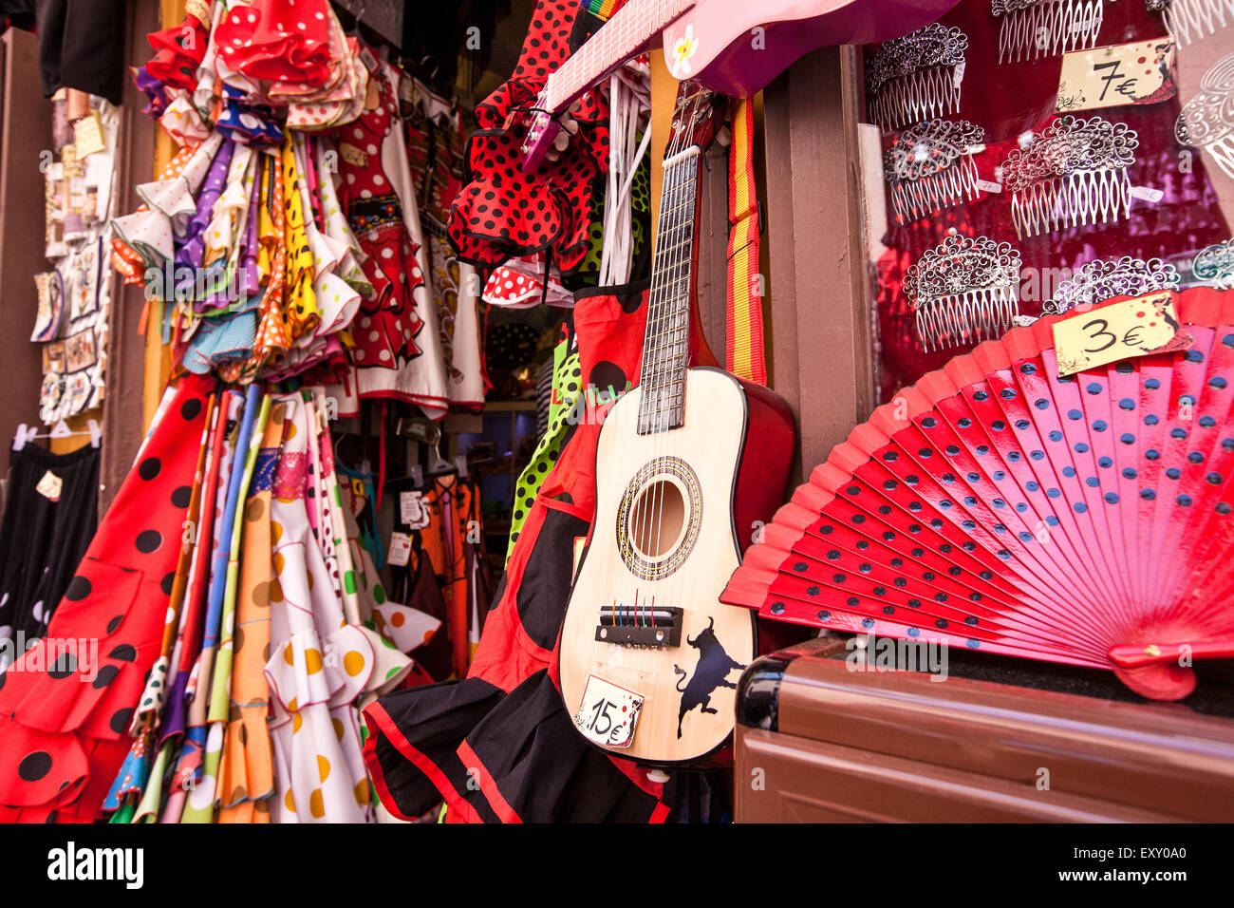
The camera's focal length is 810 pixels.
**Question:** the acoustic guitar @ (673, 518) vs the hanging garment @ (517, 653), which is further away
**Answer:** hanging garment

**Question:** Along its longest axis, how long is the guitar bridge @ (640, 625)? (Unit: cm) No need to be exact. Leave out the unit.
**Answer:** 7

**Question:** What is the longest measurement of the guitar string @ (671, 320)? (Unit: cm) No need to be exact. Leave out the unit.
**Answer:** 54

